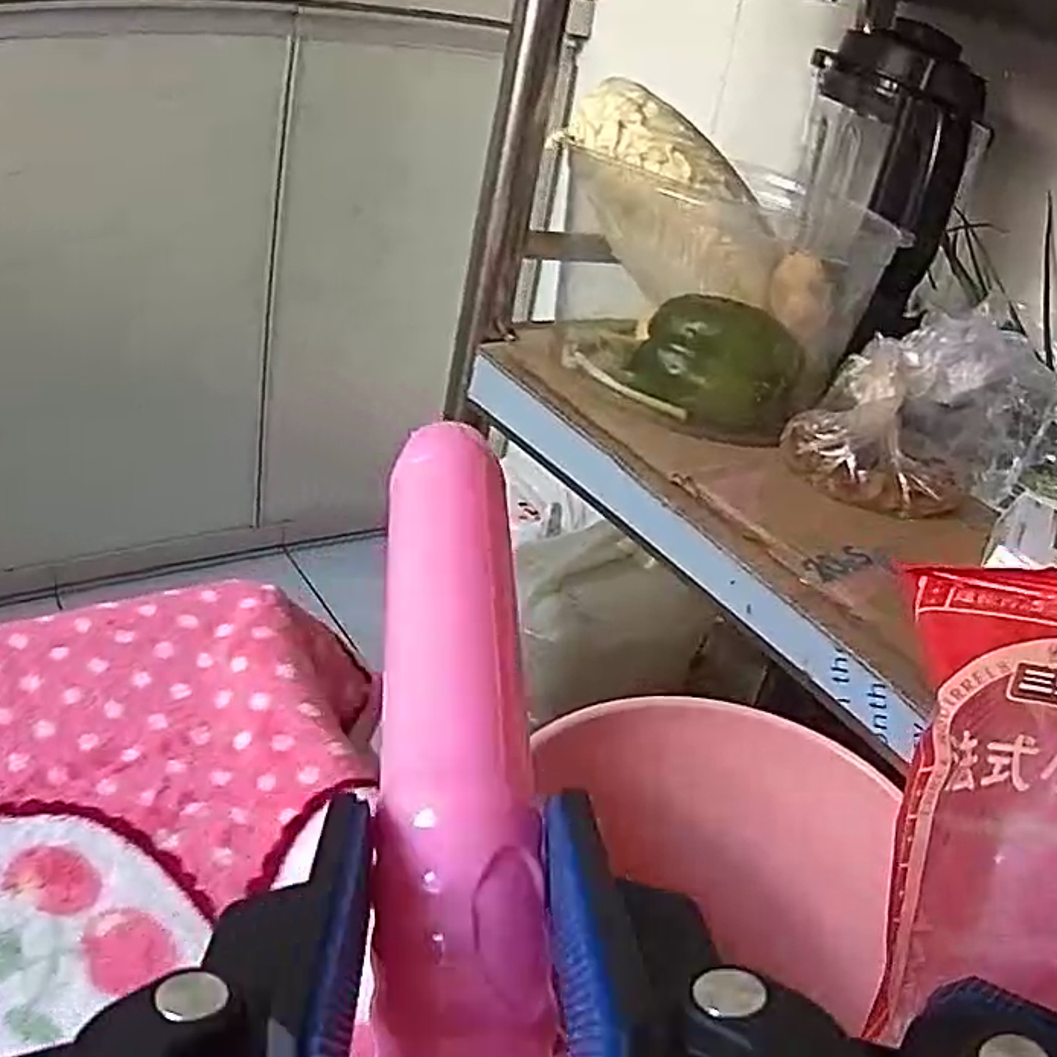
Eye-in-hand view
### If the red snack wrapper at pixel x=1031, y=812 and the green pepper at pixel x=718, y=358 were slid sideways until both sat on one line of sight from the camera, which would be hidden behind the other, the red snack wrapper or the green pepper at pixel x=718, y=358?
The green pepper

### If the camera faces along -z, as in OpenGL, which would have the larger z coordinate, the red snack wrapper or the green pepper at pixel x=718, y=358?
The red snack wrapper

